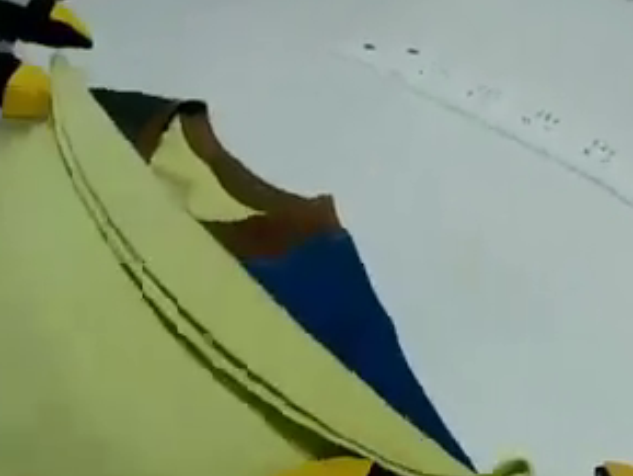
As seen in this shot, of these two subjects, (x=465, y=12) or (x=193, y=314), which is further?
(x=465, y=12)

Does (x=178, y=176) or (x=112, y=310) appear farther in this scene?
(x=178, y=176)

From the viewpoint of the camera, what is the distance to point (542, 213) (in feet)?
0.649

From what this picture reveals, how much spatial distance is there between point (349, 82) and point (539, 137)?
12.6 centimetres

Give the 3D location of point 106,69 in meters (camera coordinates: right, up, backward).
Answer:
(-0.179, 0.128, -0.328)

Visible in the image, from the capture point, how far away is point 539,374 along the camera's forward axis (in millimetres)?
140

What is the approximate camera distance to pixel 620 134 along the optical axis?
9.86 inches

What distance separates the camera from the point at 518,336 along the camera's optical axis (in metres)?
0.152

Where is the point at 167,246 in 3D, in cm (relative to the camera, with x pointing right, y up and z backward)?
(-6.0, -0.3, -17.6)

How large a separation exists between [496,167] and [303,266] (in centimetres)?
11.7

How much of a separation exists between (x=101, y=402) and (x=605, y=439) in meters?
0.167

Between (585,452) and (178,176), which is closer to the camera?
(585,452)

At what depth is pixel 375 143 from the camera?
0.238 metres

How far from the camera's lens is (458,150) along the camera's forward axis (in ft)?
0.768

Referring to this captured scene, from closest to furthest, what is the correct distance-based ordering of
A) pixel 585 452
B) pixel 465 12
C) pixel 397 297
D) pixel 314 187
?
pixel 585 452 → pixel 397 297 → pixel 314 187 → pixel 465 12

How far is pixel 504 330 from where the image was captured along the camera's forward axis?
15.5 centimetres

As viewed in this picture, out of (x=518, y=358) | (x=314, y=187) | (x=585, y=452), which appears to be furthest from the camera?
(x=314, y=187)

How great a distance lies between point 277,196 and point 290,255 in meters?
0.037

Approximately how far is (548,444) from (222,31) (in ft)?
1.221

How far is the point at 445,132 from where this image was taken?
0.805 feet

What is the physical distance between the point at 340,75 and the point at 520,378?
0.227 m

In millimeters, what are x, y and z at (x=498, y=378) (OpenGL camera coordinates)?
(59, -48, -141)

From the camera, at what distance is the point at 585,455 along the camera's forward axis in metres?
0.117
